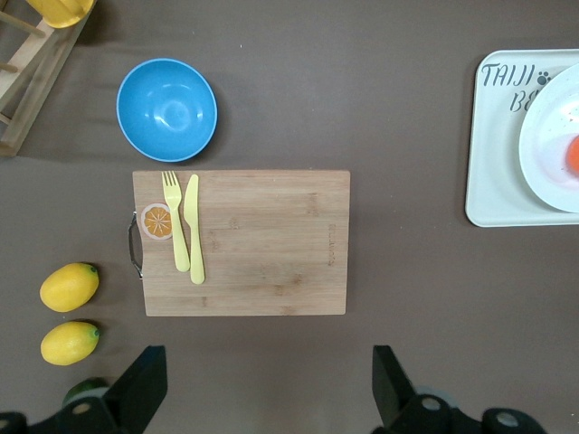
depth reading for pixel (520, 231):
23 inches
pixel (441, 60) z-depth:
20 inches
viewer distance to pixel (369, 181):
22 inches
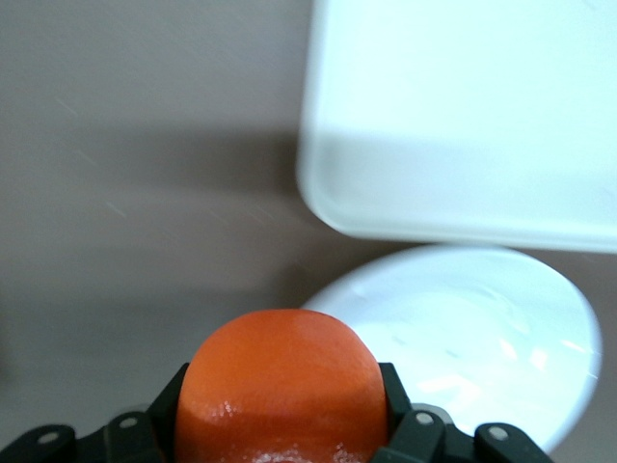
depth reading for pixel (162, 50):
7 inches
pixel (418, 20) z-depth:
7 inches
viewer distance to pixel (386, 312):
10 inches
